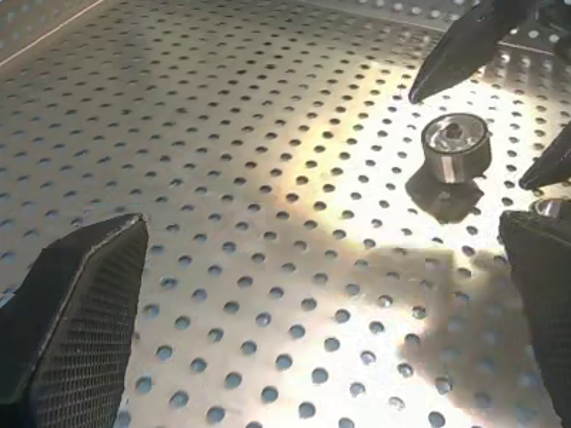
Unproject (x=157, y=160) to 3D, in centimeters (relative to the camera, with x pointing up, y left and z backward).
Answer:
(2.9, 7.0, -30.5)

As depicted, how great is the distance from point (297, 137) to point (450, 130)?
0.085 m

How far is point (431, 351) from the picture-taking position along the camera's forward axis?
22.7 cm

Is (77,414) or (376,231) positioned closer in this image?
(77,414)

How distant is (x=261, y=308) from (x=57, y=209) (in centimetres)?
11.8

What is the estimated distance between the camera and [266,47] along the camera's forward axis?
0.404 m

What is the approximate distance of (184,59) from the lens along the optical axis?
391 millimetres

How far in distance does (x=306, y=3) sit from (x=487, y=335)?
326 millimetres

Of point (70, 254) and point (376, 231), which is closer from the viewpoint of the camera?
point (70, 254)

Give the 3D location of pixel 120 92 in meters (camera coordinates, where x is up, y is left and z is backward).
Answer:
(0.078, 0.106, -0.354)

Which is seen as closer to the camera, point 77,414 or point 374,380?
point 77,414

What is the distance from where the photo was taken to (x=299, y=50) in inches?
15.87

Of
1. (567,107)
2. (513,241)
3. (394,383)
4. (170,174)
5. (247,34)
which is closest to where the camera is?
(513,241)

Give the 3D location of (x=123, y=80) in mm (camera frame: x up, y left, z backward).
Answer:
(88, 107, -363)

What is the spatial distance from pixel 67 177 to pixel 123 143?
39mm

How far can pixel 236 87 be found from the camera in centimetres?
36.3

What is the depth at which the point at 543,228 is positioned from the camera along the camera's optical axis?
0.306 ft

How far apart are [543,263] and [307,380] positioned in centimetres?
13.8

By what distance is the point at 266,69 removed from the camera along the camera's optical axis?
1.252ft

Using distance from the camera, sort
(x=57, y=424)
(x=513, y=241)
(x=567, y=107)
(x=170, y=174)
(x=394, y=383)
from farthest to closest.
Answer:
(x=567, y=107) > (x=170, y=174) > (x=394, y=383) > (x=513, y=241) > (x=57, y=424)

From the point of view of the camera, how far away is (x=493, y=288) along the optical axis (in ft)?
0.827

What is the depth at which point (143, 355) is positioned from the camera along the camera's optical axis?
0.715 ft

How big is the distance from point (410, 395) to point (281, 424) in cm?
4.9
